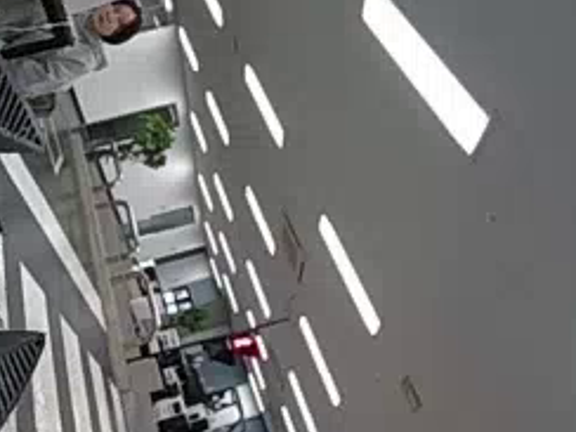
For this photo, is pixel x=168, y=180 or pixel x=367, y=303 closer to the camera?
A. pixel x=168, y=180
B. pixel x=367, y=303
B

please estimate depth for pixel x=378, y=345
A. 10.37 m
B. 4.75 m
B

Which is closer: pixel x=393, y=324, pixel x=496, y=67?
A. pixel x=496, y=67
B. pixel x=393, y=324
A

State how much farther from the camera pixel x=133, y=187 is than pixel x=397, y=112.
A. 4.37 m
B. 7.21 m
A

